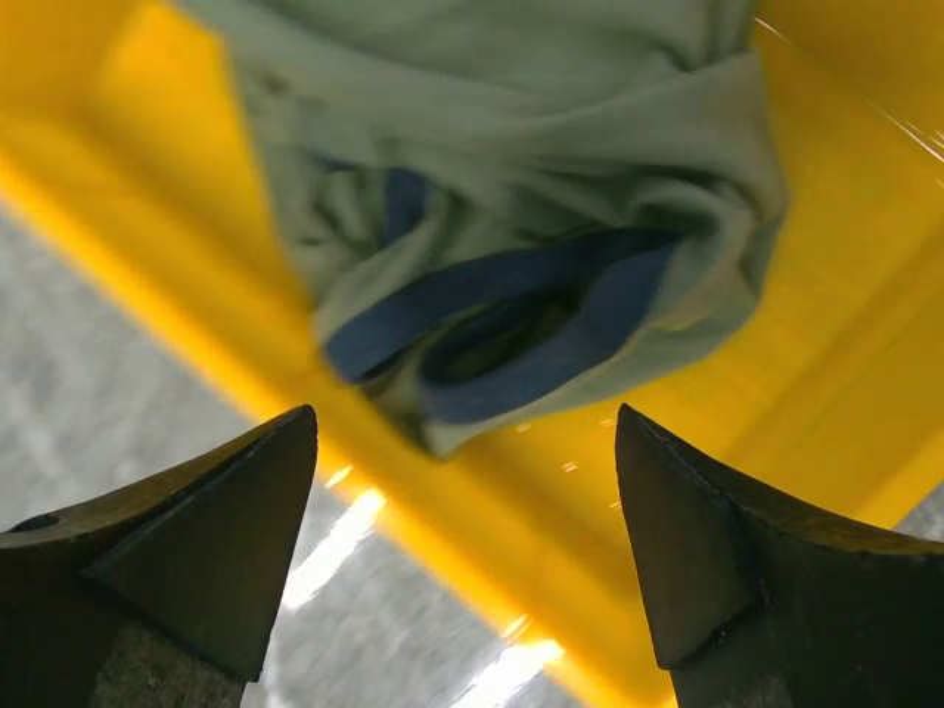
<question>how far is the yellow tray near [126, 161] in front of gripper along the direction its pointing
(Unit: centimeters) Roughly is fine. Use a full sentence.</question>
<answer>Depth-wise, along the approach, the yellow tray near [126, 161] lies in front of the fingers by 14 cm.</answer>
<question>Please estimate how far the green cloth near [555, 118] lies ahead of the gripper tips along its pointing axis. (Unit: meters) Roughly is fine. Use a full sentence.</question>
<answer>Ignoring sideways offset, the green cloth near [555, 118] is ahead of the fingertips along the tool axis by 0.06 m.</answer>
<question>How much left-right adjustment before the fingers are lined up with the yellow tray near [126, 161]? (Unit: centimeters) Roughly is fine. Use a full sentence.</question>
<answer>In the left-right direction, the yellow tray near [126, 161] is displaced from the claw by 15 cm left.</answer>
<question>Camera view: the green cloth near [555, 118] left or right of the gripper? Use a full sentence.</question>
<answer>To line up with the green cloth near [555, 118], the gripper must shift right.</answer>
